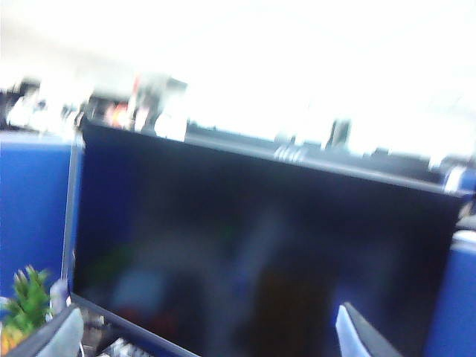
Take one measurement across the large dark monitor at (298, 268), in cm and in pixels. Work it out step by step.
Actual span ~ 61.8 cm
Endpoints: (78, 227), (437, 294)
Span in the image = sqrt((437 - 78)**2 + (294 - 227)**2) = 365 px
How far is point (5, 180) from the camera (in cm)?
70.9
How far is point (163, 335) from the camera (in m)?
0.609
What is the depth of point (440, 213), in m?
0.409
